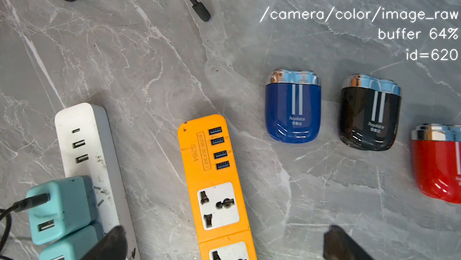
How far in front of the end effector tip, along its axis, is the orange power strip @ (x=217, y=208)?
About 87 mm, forward only.
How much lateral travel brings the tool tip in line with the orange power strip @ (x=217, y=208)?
Best guess: 10 mm left.
